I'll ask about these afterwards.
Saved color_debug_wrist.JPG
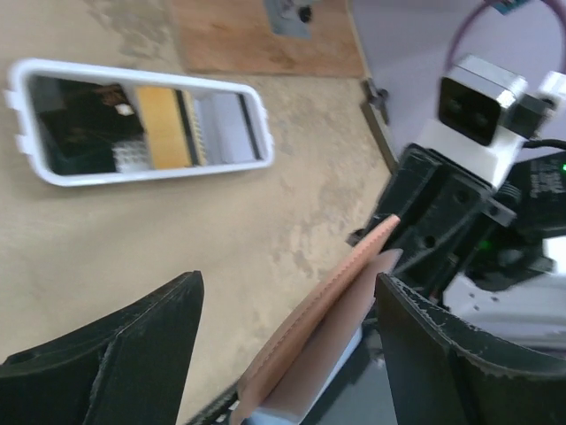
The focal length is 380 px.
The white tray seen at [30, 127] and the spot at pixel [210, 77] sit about 24.4 centimeters from each other.
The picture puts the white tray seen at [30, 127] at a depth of 30.9 centimeters.
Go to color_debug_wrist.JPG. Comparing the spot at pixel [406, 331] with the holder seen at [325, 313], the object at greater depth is the holder seen at [325, 313].
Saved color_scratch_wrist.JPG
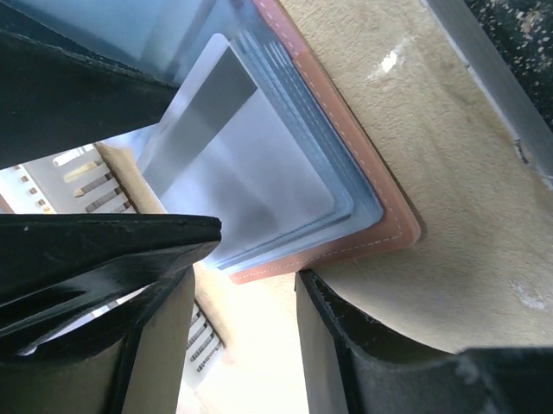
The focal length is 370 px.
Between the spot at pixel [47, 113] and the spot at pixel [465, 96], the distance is 11.3 centimeters.
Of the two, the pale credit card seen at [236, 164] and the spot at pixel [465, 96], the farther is the pale credit card seen at [236, 164].
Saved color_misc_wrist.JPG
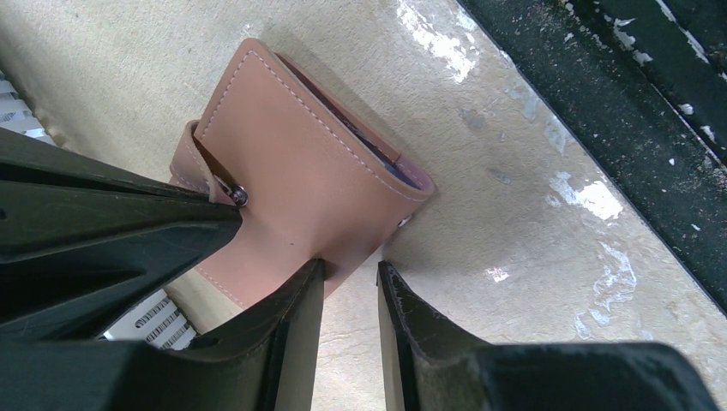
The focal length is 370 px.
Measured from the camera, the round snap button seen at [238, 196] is 13.5 centimeters away.
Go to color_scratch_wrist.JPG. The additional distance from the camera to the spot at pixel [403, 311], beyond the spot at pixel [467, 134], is 4.5 centimeters.
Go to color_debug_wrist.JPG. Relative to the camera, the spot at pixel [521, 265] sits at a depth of 31.0 centimeters.
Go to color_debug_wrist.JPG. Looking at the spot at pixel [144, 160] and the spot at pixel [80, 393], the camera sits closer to the spot at pixel [80, 393].
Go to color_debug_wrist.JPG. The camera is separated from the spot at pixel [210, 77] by 50.1 centimeters.
